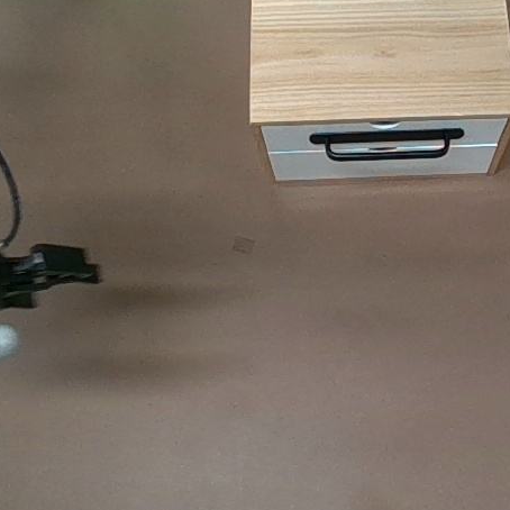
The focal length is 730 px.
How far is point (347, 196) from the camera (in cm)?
114.1
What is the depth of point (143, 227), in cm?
111.6
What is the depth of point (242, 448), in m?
1.015
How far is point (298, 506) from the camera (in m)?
0.990
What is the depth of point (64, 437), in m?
1.017
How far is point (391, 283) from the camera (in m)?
1.093
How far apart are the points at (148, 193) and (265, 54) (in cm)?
31.6
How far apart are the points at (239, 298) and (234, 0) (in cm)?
52.2
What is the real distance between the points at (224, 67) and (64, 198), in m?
0.330
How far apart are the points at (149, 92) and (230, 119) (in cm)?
14.3
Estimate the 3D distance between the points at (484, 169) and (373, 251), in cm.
21.0
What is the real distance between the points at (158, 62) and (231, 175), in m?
0.246
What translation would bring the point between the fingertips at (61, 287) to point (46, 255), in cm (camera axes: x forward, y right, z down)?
-10.6, 2.8, -3.8
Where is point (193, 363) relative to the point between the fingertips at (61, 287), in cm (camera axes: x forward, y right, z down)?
24.1, 9.3, 12.8
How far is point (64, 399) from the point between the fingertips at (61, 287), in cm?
30.4
